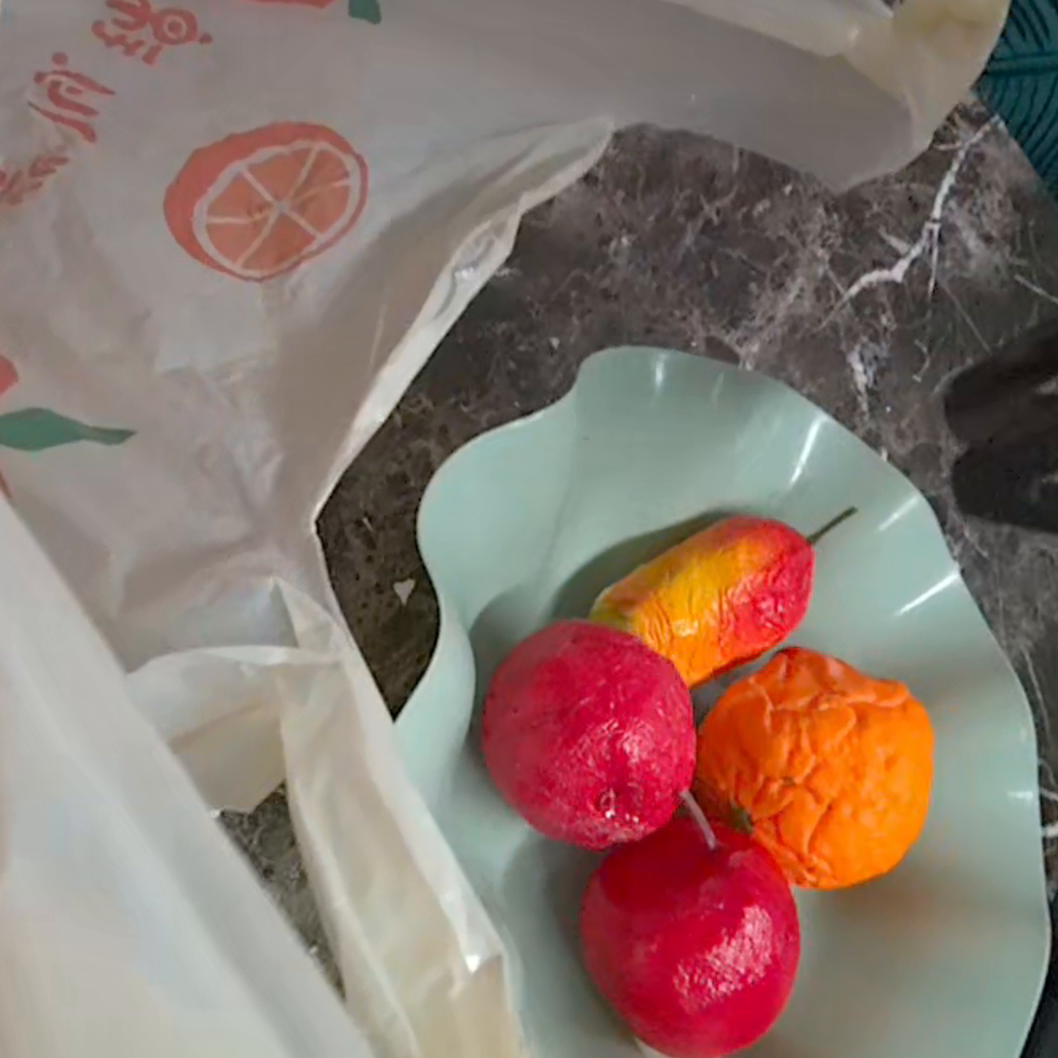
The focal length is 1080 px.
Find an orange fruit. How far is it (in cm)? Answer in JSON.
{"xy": [813, 735], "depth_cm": 30.3}
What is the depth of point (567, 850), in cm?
31.5
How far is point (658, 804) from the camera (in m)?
0.282
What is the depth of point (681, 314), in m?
0.415
